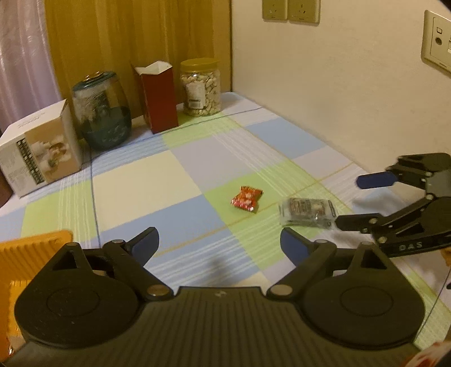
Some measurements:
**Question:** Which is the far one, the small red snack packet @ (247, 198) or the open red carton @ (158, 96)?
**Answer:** The open red carton.

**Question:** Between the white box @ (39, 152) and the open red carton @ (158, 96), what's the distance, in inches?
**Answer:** Approximately 11.1 in.

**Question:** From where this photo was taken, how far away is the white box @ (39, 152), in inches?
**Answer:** Approximately 11.9 in.

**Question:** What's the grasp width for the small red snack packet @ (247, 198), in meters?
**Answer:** Approximately 0.034 m.

